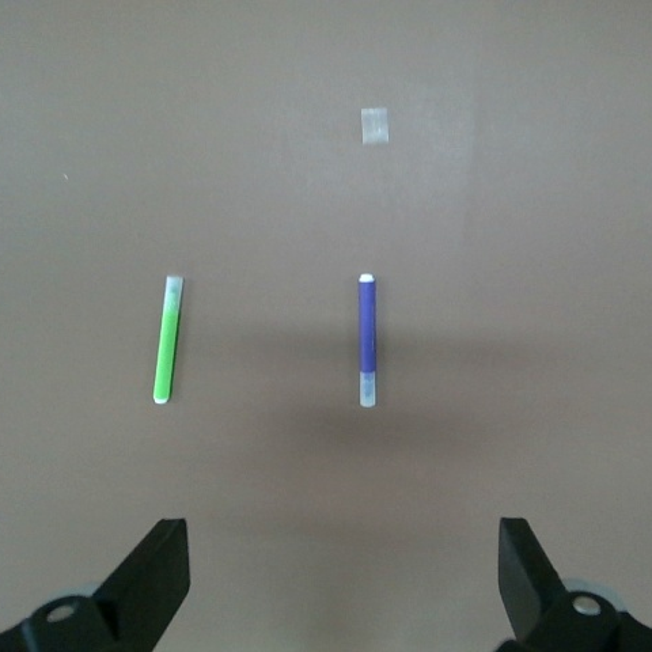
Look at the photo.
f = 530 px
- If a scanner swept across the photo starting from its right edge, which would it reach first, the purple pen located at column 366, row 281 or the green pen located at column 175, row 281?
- the purple pen
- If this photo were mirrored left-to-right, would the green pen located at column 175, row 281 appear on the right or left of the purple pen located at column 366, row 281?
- right
